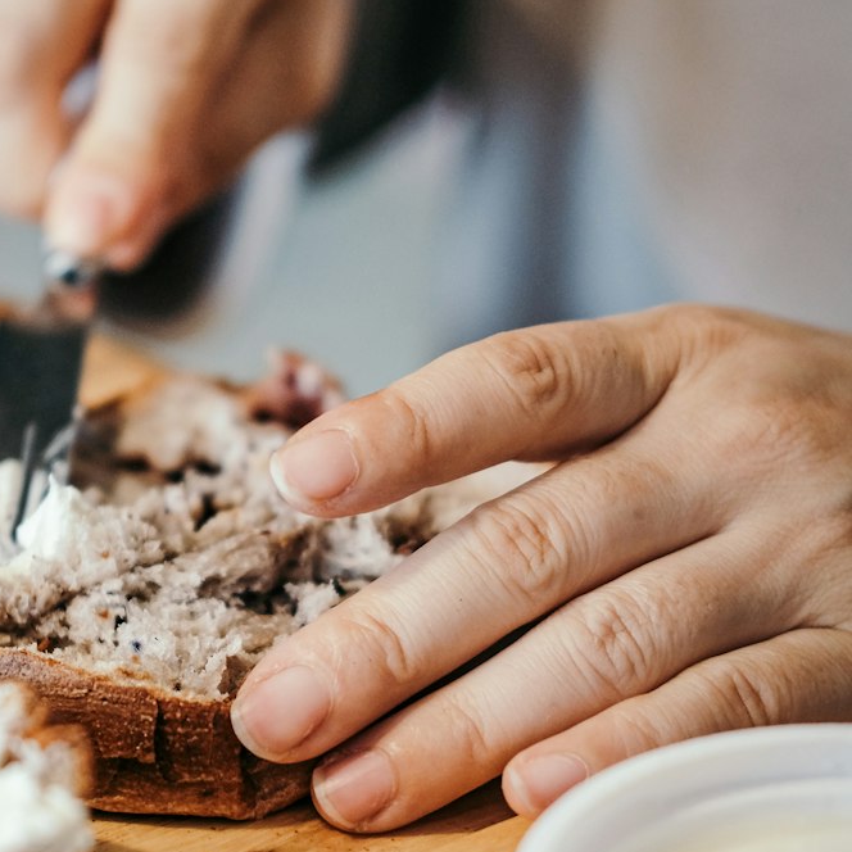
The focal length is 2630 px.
Tell me how far into the scene the slice of bread @ (127, 580) sits, measured from the camera. No need to be exact. Use a full sentence.
Answer:
The depth of the slice of bread @ (127, 580) is 39 cm.
Tell me how far into the scene the butter knife sits, measured from the camera. No need to be exact. Use a full sentence.
Answer:
The depth of the butter knife is 45 cm.
Tell me how far into the scene the spot at pixel (395, 711) sits, measured from the camera. No need to be exact. Use a full sentence.
Answer:
The depth of the spot at pixel (395, 711) is 37 cm.
Tell me how far into the scene the spot at pixel (309, 475) sits, measured from the camera. No need to be exact. Use a full sentence.
Answer:
The depth of the spot at pixel (309, 475) is 36 cm.
